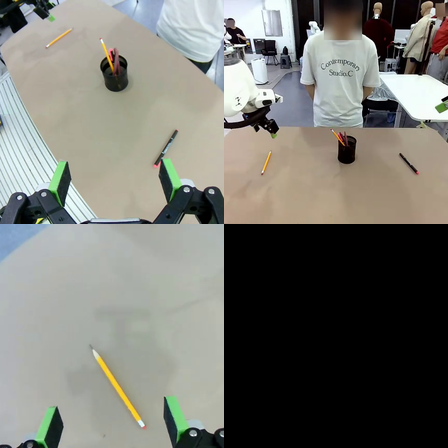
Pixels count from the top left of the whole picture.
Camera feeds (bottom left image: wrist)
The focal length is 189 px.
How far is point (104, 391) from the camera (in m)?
0.30
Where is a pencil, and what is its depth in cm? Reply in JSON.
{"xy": [118, 387], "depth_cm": 28.8}
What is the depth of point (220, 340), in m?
0.27
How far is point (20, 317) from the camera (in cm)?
30.7
